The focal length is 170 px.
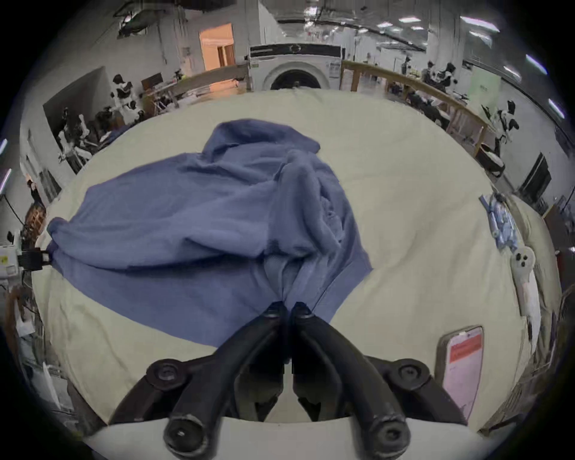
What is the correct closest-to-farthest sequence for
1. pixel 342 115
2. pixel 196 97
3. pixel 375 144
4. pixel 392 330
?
pixel 392 330, pixel 375 144, pixel 342 115, pixel 196 97

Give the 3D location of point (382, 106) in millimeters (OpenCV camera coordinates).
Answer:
(351, -454, 453)

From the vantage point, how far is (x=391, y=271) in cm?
14.2

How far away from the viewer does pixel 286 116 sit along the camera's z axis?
342 millimetres

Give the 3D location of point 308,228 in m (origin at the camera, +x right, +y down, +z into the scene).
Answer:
(0.023, -0.002, 0.191)

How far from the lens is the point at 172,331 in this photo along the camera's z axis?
14.1 centimetres

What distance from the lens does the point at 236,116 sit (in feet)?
1.219

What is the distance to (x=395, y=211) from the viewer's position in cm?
18.0

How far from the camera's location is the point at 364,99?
488mm

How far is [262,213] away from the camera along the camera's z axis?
21.3 centimetres

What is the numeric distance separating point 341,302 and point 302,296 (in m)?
0.039

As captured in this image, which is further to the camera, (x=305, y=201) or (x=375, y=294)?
(x=305, y=201)

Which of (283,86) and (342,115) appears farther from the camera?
(283,86)

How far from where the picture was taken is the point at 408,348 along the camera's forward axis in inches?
3.99

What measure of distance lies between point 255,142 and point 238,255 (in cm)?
17.3

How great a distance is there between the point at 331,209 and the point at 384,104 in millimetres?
675

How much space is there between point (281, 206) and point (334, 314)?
132 millimetres

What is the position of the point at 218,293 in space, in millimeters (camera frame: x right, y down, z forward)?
(-77, 70, 172)

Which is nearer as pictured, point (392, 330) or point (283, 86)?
point (392, 330)

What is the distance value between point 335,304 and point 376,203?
0.414ft

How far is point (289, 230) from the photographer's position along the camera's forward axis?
189 mm

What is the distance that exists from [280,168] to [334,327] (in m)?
0.197

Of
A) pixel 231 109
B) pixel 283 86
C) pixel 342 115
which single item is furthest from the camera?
pixel 283 86
